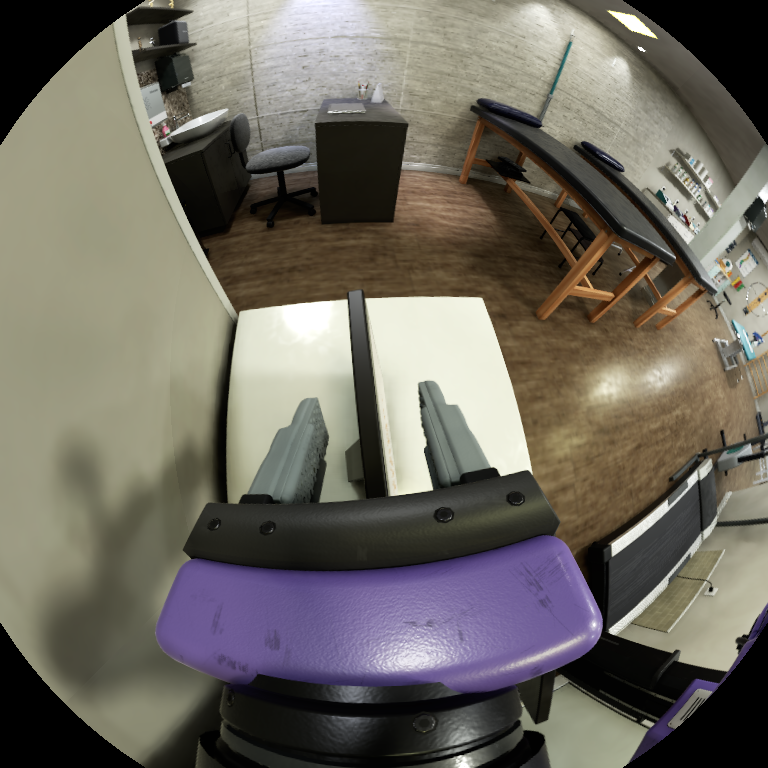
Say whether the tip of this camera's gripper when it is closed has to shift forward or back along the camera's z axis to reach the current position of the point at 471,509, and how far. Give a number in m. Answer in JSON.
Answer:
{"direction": "back", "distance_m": 0.097}

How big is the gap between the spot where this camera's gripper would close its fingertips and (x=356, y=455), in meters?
0.138

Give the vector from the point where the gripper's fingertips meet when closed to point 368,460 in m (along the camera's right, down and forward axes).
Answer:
(-0.002, 0.032, 0.012)

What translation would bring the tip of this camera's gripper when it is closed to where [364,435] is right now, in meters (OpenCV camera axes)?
(-0.005, 0.017, 0.018)

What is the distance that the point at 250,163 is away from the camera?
119.2 cm

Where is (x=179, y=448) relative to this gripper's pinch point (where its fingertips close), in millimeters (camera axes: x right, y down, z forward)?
(-215, 55, 79)

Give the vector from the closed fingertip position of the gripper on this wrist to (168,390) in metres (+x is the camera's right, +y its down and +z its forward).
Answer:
(-0.219, -0.009, 0.071)

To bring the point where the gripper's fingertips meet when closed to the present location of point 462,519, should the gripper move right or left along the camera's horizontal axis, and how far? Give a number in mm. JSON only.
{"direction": "right", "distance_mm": 25}

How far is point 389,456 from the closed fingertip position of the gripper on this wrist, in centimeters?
9.6

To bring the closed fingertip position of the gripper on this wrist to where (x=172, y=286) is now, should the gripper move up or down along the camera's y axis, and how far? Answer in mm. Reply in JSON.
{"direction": "up", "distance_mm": 124}

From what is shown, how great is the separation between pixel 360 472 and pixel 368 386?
117 mm

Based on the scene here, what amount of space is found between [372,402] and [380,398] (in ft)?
0.165

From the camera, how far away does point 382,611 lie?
3.6cm

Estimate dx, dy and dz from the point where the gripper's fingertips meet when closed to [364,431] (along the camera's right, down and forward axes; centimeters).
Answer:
(-0.5, 1.5, 1.8)

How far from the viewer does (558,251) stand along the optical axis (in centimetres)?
181.0

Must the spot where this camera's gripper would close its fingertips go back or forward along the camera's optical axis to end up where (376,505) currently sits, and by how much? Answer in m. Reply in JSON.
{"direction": "back", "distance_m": 0.091}

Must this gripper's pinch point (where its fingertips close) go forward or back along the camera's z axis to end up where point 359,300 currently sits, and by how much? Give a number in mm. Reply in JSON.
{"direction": "forward", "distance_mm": 56}

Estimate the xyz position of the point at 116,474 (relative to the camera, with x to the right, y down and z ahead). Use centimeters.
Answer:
(-20.9, 7.1, 13.0)

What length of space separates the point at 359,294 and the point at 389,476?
14.3 cm

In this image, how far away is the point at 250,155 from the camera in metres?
1.640
